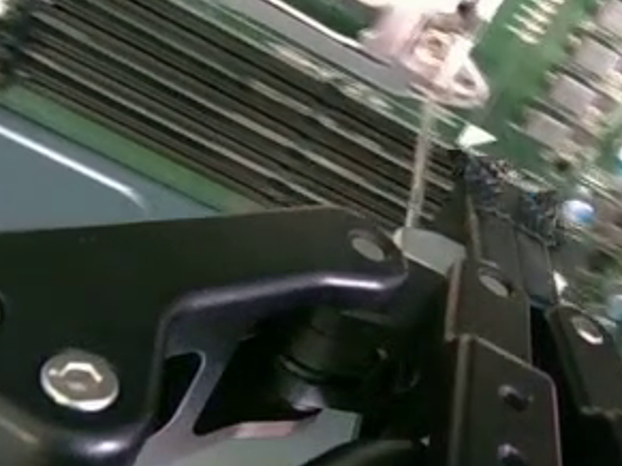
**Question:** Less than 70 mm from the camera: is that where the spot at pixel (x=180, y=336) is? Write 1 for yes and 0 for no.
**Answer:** 0

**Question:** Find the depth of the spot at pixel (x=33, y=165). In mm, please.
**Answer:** Approximately 220 mm.

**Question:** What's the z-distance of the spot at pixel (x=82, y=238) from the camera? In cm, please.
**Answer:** About 9.2 cm.

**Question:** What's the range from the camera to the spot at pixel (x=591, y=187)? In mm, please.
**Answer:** Maybe 215 mm.

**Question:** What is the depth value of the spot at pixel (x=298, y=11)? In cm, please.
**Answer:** Approximately 20.3 cm.

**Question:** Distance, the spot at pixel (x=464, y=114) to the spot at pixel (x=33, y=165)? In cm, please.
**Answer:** ~10.7 cm

